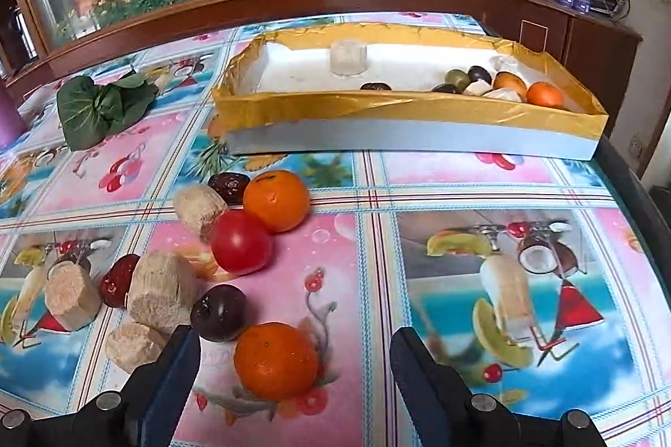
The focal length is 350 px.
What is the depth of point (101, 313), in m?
0.17
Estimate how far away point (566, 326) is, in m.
0.13
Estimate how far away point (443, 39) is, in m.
0.31
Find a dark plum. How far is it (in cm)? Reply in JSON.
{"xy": [219, 312], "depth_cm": 13.9}
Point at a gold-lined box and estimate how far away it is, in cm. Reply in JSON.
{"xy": [413, 112], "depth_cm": 19.3}
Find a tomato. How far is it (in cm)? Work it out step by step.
Pixel: (241, 241)
Opposite edges: (217, 219), (263, 267)
Span in pixels = √((263 - 217)² + (267 - 219)²) = 66 px
Physical span ≈ 3.3 cm
Depth = focal length · physical span / span in pixels = 350 · 3.3 / 66 = 17.5 cm
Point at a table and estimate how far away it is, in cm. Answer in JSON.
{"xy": [442, 199], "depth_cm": 19.2}
